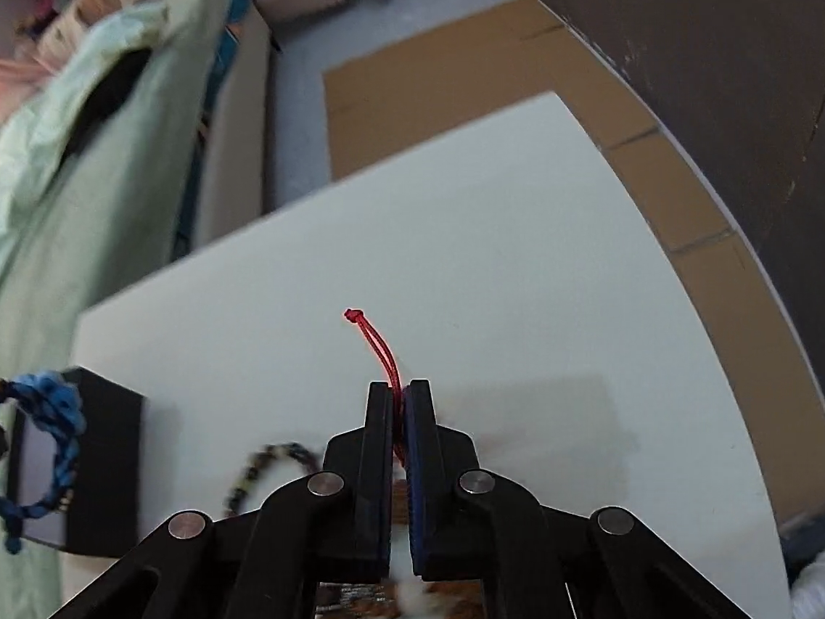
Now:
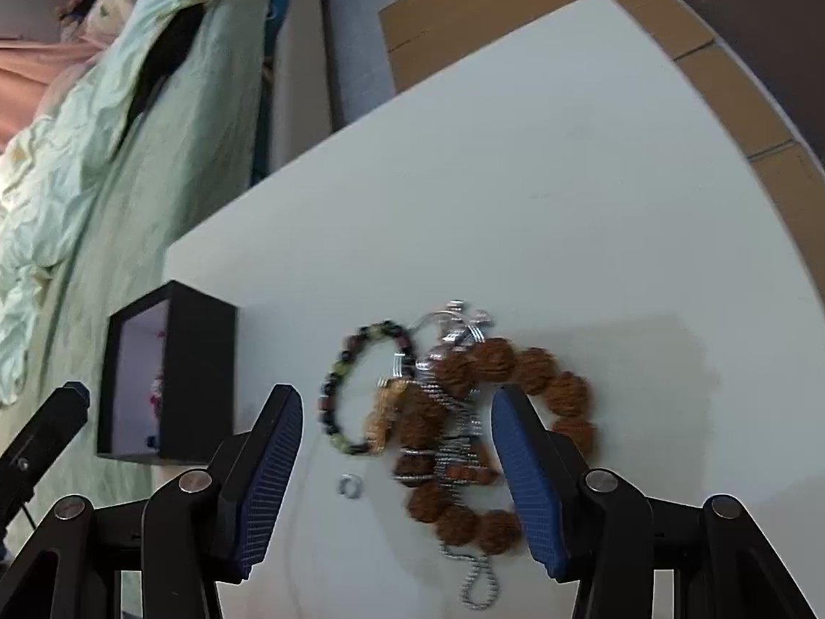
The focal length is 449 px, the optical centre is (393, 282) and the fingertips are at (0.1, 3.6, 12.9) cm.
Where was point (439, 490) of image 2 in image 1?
out of view
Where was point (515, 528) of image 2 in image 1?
out of view
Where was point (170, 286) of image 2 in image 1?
[77, 371]
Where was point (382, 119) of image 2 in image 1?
[311, 211]
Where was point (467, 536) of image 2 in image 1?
out of view
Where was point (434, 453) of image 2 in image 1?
[340, 585]
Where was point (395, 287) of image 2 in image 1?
[306, 398]
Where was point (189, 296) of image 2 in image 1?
[95, 384]
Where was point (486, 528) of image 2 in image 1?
out of view
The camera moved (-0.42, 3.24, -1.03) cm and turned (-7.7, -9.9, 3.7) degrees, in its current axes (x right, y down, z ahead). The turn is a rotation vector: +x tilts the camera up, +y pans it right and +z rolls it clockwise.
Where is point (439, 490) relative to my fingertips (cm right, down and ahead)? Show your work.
Match in image 1: out of view, so can't triangulate
Estimated depth ≈ 17.9 cm
Right of the camera ≈ 2.0 cm
Down from the camera ≈ 9.0 cm
Offset = (right, down, depth) − fingertips = (2.0, 9.0, 17.9) − (0.1, 3.6, 12.9) = (1.9, 5.4, 5.0) cm
If I closed now, would that point be between the fingertips? no
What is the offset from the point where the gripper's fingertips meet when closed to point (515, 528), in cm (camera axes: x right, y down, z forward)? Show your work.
Match in image 1: out of view, so can't triangulate
Estimated depth ≈ 15.4 cm
Right of the camera ≈ 4.8 cm
Down from the camera ≈ 9.8 cm
Offset = (right, down, depth) − fingertips = (4.8, 9.8, 15.4) − (0.1, 3.6, 12.9) = (4.7, 6.2, 2.5) cm
If I closed now, would that point be between the fingertips? no
